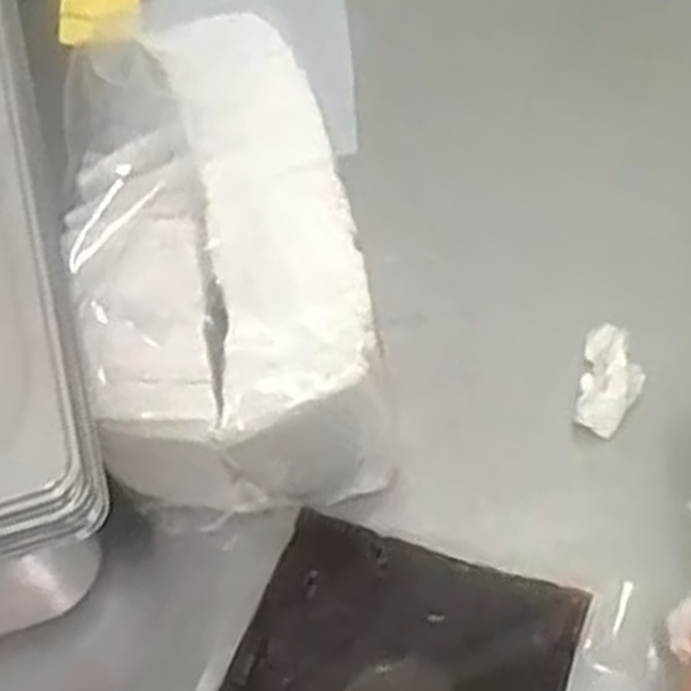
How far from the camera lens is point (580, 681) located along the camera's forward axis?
0.572 m

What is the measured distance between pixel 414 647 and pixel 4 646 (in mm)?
217

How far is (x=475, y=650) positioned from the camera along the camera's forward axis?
0.564 meters

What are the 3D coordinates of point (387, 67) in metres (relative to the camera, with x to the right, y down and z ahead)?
(0.032, -0.211, 0.845)

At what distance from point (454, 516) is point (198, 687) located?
16.4 centimetres

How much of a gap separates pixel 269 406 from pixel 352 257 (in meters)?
0.088

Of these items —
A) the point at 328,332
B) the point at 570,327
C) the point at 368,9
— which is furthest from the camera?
the point at 368,9

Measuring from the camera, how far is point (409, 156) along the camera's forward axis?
2.593ft

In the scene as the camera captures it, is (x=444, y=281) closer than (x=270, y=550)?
No

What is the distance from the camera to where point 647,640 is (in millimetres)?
571

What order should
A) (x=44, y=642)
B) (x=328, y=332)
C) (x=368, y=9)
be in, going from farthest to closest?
(x=368, y=9)
(x=44, y=642)
(x=328, y=332)

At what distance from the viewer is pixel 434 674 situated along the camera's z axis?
56.1 centimetres

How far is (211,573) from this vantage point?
616 mm

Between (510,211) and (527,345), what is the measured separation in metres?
0.119

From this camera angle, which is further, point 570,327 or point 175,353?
point 570,327

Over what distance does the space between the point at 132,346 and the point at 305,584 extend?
0.526 feet

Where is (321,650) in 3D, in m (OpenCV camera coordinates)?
(-0.012, 0.154, 0.573)

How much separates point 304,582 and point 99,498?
0.153m

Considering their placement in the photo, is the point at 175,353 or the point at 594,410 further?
the point at 594,410

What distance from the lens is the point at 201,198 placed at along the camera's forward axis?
1.902 ft

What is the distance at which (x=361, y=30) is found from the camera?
34.09 inches

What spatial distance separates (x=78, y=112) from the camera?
2.033 ft

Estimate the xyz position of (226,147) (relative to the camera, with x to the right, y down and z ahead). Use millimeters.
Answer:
(-63, -105, 600)
